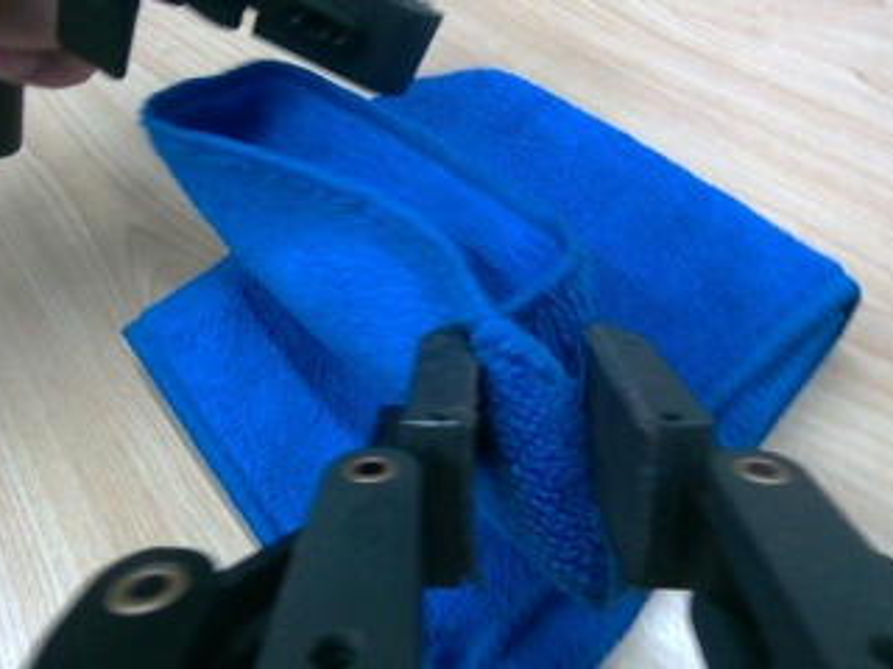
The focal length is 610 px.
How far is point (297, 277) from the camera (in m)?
0.113
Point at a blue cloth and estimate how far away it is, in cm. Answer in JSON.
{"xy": [372, 257], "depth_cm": 10.4}
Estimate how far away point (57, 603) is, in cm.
14.8
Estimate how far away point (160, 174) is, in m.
0.247
